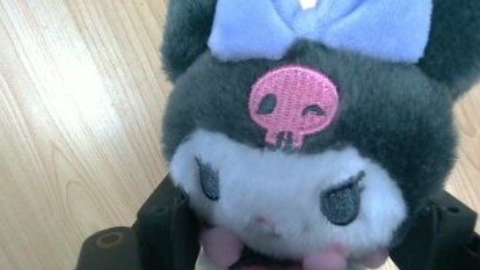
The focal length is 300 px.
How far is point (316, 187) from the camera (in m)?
0.062
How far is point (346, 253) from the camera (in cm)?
6.9
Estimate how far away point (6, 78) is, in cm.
21.1
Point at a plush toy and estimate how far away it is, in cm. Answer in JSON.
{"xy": [309, 139], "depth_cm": 6.0}
